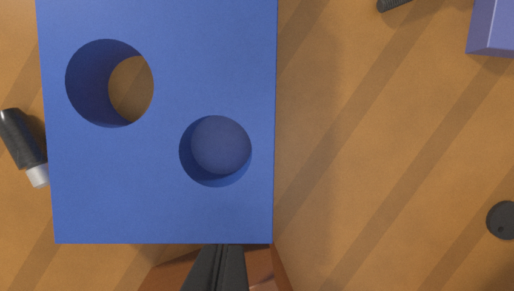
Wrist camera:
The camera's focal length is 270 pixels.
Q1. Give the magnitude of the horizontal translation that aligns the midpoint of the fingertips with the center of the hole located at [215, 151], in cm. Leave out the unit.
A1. 3.5

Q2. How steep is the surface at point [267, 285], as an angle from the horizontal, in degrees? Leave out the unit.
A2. 2

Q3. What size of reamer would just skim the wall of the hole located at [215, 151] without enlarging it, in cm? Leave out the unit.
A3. 3.5

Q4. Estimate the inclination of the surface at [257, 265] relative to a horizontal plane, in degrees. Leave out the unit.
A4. 90

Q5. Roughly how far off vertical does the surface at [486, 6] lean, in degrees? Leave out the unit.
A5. 0

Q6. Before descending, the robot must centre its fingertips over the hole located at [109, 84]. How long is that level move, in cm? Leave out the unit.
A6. 8.6

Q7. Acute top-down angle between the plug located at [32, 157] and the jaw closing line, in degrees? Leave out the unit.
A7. 65

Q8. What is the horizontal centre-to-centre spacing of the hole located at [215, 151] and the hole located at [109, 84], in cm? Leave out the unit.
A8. 5.8

